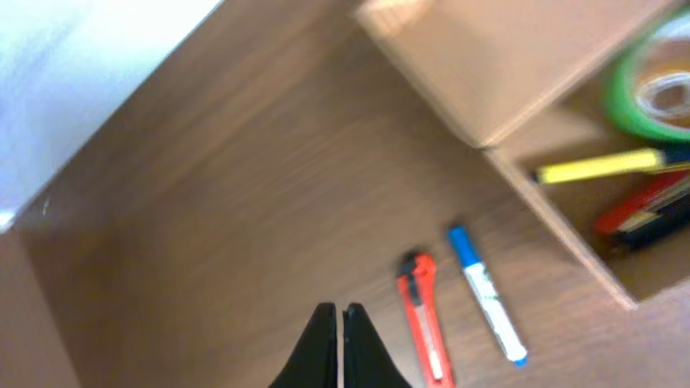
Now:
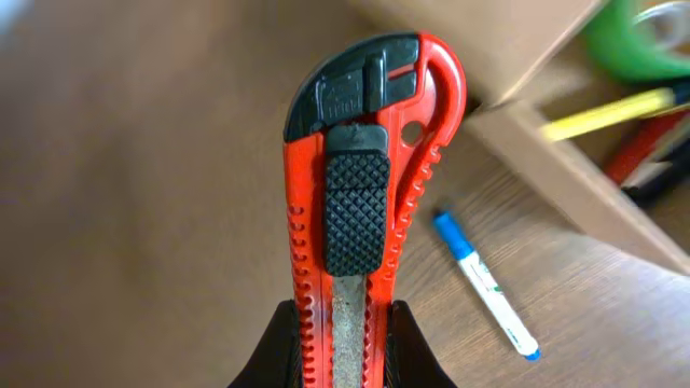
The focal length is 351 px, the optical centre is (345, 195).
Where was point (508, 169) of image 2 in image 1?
[520, 200]
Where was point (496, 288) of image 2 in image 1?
[495, 297]
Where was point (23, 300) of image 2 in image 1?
[159, 238]
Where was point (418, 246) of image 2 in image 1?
[436, 250]
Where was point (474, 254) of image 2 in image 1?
[479, 265]
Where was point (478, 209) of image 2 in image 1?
[489, 229]
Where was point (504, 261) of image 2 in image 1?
[508, 276]
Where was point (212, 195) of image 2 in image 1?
[289, 186]
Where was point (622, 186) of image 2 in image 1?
[616, 230]
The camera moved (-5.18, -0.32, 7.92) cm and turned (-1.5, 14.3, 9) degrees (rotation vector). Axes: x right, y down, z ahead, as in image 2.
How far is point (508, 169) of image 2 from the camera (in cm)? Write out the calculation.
Same point in image 1: (520, 200)
Lens distortion: small
Corrected for the turn = (520, 200) rotated by (1.5, -14.3, -9) degrees = (419, 172)
Shift in x = 419 - 508 = -89 px
Pixels from centre = 419 - 345 = 74 px
Depth = (focal length * move right - pixels from centre * move ahead) / shift = (351 * (-5.18) - 74 * 7.92) / (-89) = (-1818.18 - 586.08) / (-89) = -2404.26 / (-89) = 27.0 cm
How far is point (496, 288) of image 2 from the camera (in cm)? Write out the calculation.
Same point in image 1: (495, 297)
Lens distortion: small
Corrected for the turn = (495, 297) rotated by (1.5, -14.3, -9) degrees = (411, 264)
Shift in x = 411 - 496 = -85 px
Pixels from centre = 411 - 345 = 66 px
Depth = (focal length * move right - pixels from centre * move ahead) / shift = (351 * (-5.18) - 66 * 7.92) / (-85) = (-1818.18 - 522.72) / (-85) = -2340.9 / (-85) = 27.5 cm
